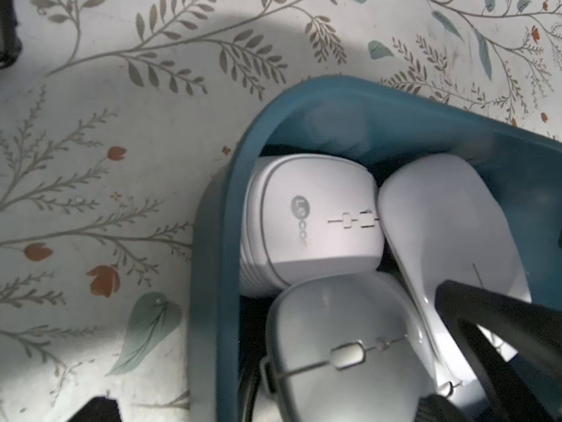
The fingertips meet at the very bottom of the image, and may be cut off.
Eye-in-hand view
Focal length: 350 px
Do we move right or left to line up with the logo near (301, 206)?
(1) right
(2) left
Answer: (1)
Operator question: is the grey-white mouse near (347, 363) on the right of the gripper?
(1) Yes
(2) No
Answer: (1)
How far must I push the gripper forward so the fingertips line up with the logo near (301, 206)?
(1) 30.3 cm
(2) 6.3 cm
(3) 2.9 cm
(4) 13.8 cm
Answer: (2)
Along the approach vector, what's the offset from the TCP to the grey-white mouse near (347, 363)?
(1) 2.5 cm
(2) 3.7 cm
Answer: (1)
